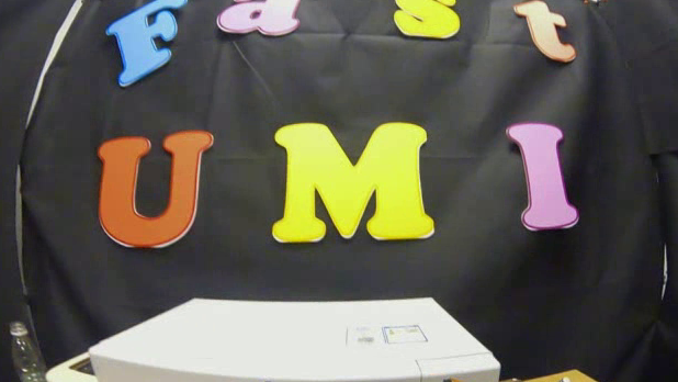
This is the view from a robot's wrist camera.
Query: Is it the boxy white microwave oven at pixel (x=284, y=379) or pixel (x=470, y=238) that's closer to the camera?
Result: the boxy white microwave oven at pixel (x=284, y=379)
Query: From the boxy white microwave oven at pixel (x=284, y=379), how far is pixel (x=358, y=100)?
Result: 67.9 cm
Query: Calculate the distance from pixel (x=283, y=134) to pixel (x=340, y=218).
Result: 24.1 cm
